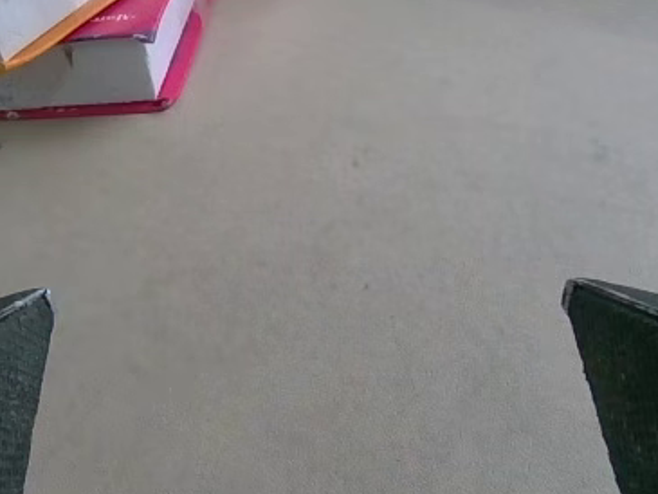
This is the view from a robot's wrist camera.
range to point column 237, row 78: 10.0 in.
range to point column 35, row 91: 9.5 in.
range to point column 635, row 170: 7.8 in.
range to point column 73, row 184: 8.5 in.
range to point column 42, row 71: 9.3 in.
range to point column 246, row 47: 10.7 in.
